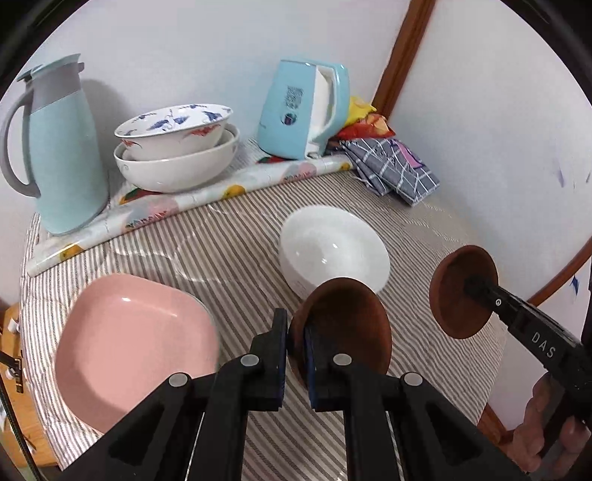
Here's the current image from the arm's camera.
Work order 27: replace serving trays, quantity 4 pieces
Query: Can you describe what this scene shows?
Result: A table with a striped cloth holds several bowls, including pink, white and brown ones, along with light blue jugs or kettles and a folded checked cloth. Black gripper parts reach in from the bottom, and another black device holds a round brown object at the right. A hand is partly visible near the lower right corner.
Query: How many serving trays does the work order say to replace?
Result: The work order says to replace 4 pieces.
Query: Which is at a greater distance from the camera, point (348, 253) or point (249, 297)?
Result: Point (348, 253).
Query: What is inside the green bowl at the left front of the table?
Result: That bowl is pink, and it's empty.
Query: Point (153, 250) closer than point (315, 418)? Answer yes or no.
Result: No.
Query: depth of point (197, 268)
Result: 23.9 cm.
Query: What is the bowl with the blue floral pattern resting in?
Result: A plain white bowl.
